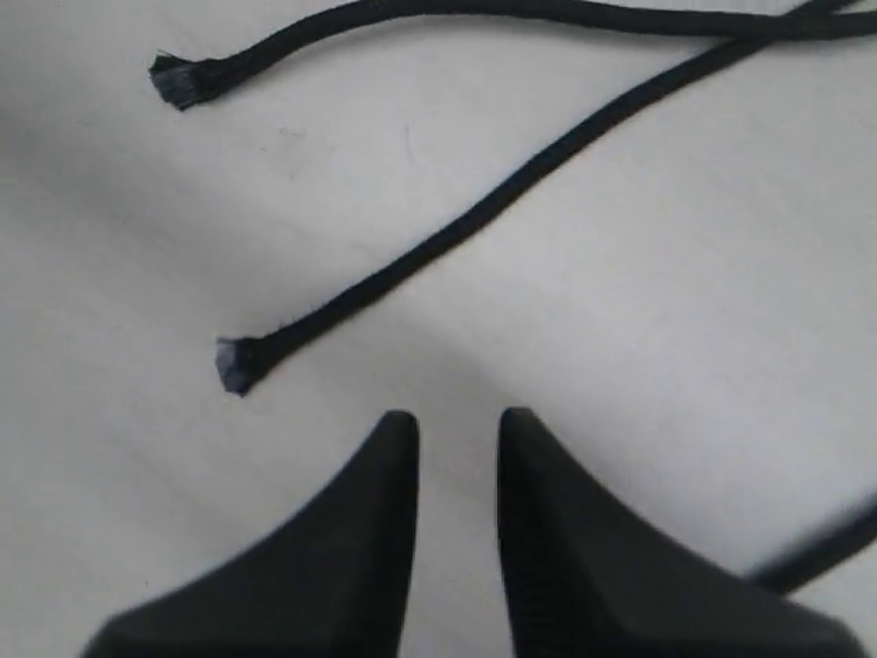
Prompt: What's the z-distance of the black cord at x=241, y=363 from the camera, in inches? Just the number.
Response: 8.0

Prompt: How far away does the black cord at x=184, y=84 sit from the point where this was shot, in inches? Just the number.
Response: 8.1

